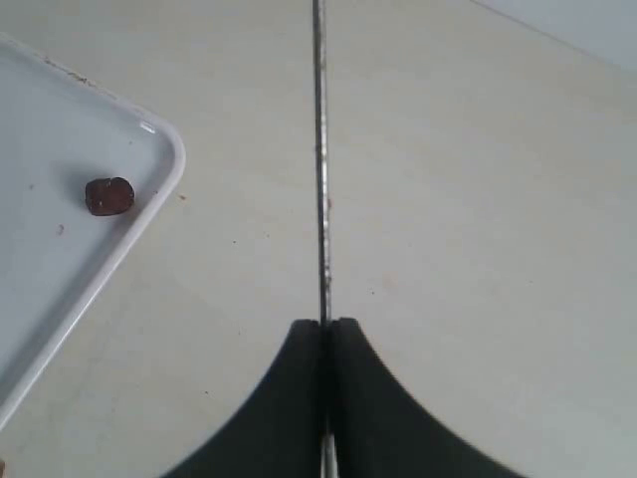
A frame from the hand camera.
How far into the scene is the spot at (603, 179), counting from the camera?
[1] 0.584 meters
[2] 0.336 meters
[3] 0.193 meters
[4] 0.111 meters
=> [2]
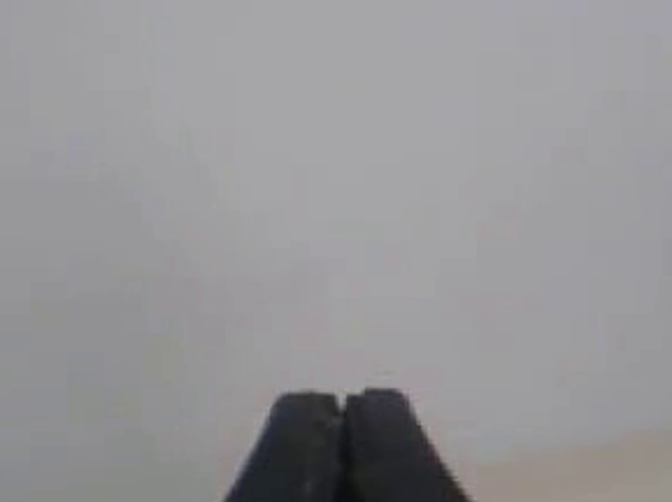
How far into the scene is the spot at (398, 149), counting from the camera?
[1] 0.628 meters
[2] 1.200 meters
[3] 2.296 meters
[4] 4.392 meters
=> [1]
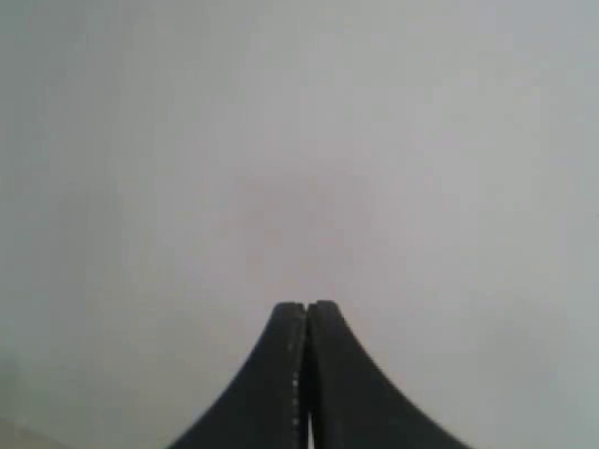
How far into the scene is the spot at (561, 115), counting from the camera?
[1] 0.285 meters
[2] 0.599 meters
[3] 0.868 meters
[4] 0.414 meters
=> [4]
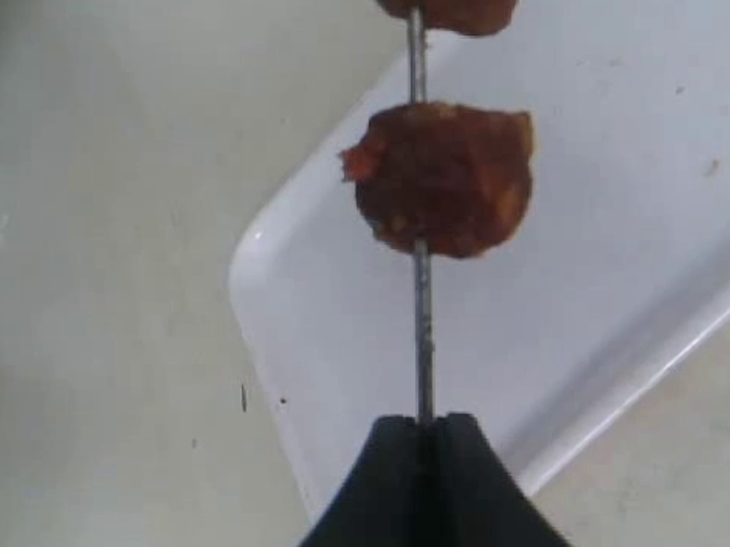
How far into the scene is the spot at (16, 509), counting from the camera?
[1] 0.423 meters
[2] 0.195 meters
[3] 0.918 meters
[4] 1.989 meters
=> [1]
